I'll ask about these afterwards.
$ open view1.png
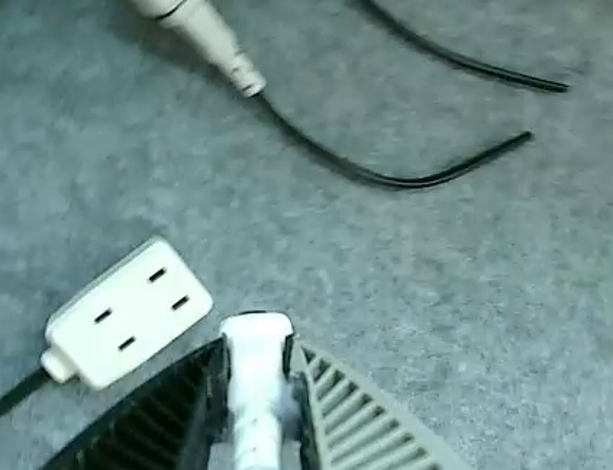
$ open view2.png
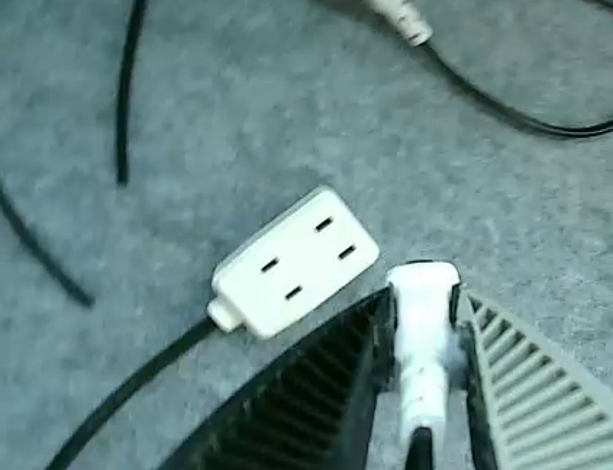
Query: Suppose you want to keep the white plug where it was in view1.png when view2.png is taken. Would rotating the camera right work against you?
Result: no
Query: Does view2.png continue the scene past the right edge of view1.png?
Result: no
